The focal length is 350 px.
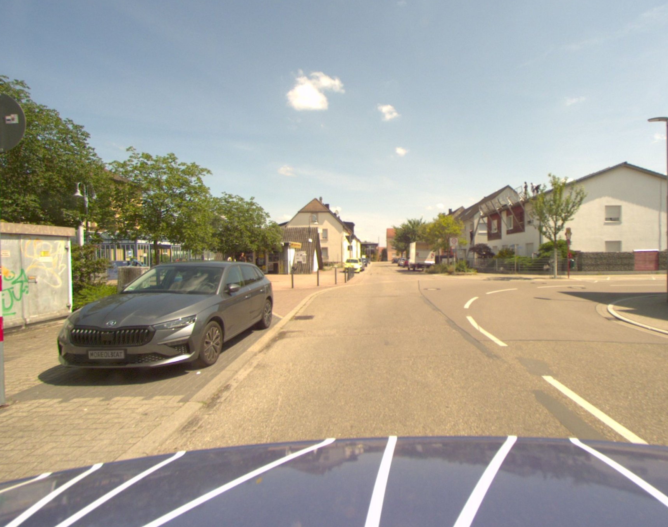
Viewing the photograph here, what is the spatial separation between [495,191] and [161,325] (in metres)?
52.6

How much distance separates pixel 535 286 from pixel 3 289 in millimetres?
18611

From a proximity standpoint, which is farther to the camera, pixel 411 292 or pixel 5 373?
pixel 411 292

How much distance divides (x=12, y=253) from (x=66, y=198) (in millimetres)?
12468

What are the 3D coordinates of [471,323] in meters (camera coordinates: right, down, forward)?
(3.37, 1.45, 8.09)

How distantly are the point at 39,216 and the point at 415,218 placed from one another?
51.5m

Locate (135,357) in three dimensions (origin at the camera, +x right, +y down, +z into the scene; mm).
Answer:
(-2257, 1104, 4641)

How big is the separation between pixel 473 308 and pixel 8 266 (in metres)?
10.7

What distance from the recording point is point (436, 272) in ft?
96.7

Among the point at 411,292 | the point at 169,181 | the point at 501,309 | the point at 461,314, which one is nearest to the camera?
the point at 461,314

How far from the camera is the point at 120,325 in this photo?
486cm

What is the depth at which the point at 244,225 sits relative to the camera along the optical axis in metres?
24.6

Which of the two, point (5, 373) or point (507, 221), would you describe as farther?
point (507, 221)

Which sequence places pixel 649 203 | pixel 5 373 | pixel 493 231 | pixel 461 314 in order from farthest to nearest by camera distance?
pixel 493 231
pixel 649 203
pixel 461 314
pixel 5 373

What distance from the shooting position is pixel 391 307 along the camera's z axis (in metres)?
11.0

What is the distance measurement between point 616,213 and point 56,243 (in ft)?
108

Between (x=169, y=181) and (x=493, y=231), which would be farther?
(x=493, y=231)

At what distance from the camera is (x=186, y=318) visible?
16.8 ft

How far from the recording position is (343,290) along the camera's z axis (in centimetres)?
1680

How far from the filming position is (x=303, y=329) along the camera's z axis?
28.0ft

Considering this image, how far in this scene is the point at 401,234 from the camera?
61388 mm

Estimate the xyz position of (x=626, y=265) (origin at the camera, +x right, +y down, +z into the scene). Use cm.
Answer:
(2134, 13, 2239)

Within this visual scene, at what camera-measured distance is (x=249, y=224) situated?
24.0 m
